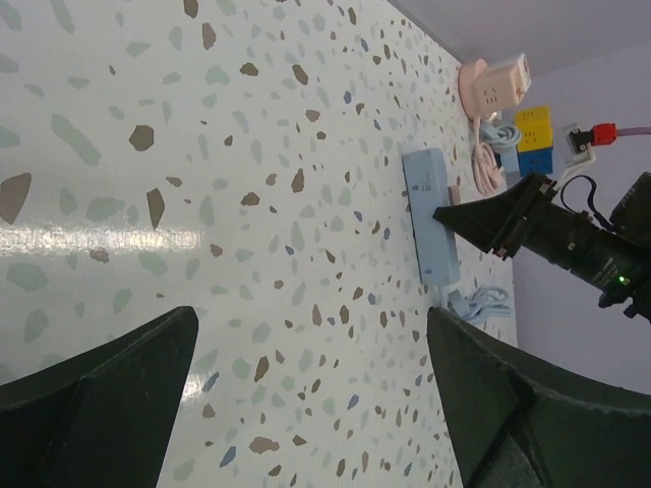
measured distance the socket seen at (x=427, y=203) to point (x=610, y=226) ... 0.19 meters
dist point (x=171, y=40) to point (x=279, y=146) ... 0.11 meters
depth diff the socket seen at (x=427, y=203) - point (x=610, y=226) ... 0.10 meters
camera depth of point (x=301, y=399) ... 0.34 meters
